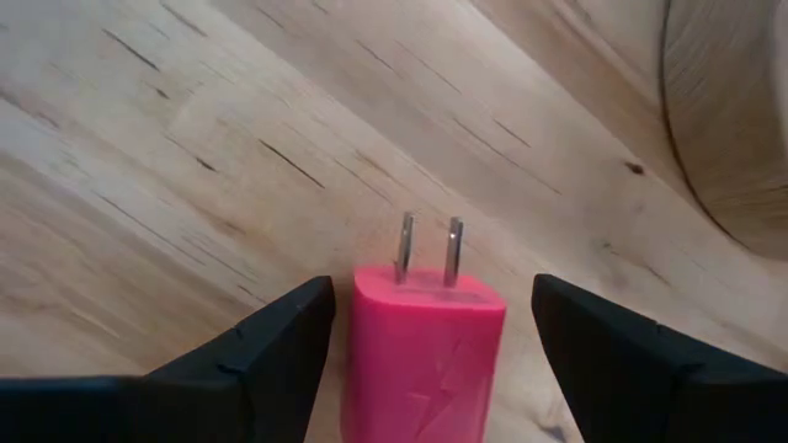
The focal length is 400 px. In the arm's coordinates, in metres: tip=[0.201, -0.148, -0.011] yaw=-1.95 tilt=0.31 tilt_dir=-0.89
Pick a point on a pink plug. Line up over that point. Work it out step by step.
Pink plug: pixel (424, 351)
Where the gripper would land: (441, 289)
Gap right in the picture ≈ -0.010 m
Gap up in the picture ≈ -0.006 m
Picture right, in the arm's axes = (cos(yaw), sin(yaw)) = (cos(-1.95), sin(-1.95)) = (-0.370, -0.929)
Picture up, in the arm's axes = (-sin(yaw), cos(yaw)) = (0.929, -0.370)
Move = gap right · picture right + gap up · picture up = -0.010 · (-0.370, -0.929) + (-0.006) · (0.929, -0.370) = (-0.002, 0.012) m
Target = tip + move = (0.201, -0.148) + (-0.002, 0.012) = (0.199, -0.136) m
Distance to move = √((-0.002)² + 0.012²) = 0.012 m
Lined up before the move (within 0.02 m)? 0.012 < 0.02, so yes
